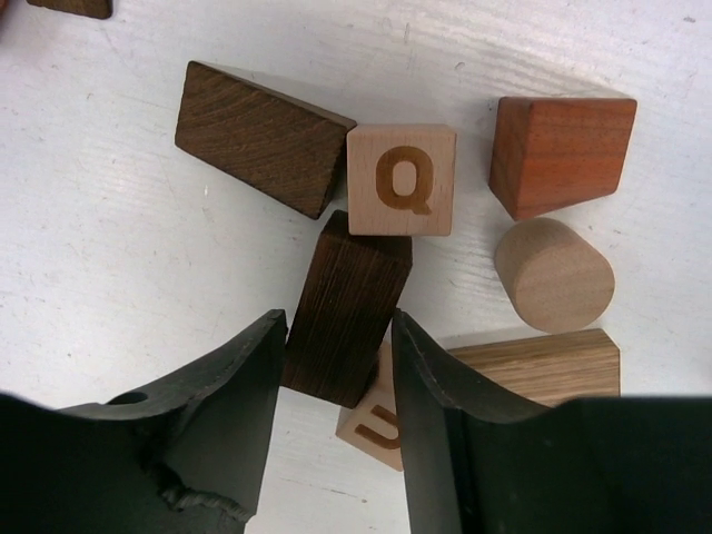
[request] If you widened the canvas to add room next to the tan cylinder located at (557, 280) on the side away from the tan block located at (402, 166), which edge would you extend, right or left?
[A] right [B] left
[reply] A
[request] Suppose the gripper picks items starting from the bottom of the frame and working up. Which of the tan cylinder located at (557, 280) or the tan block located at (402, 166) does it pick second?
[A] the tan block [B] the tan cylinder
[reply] A
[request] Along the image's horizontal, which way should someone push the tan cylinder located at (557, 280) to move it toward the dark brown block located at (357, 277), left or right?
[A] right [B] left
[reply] B
